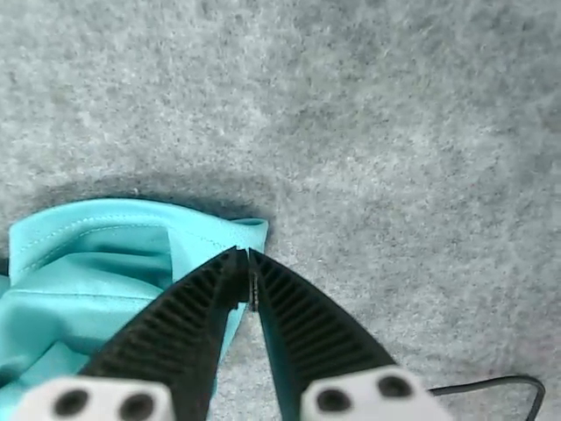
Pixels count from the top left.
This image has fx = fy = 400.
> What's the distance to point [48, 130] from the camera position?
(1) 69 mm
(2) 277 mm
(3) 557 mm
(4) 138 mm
4
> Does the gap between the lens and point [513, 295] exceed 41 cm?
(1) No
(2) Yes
1
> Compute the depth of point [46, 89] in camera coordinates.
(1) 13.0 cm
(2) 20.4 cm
1
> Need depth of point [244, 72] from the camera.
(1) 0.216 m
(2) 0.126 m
2
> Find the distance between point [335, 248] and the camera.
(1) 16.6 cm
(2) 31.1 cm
1
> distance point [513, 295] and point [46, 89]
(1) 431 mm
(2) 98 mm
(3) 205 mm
3
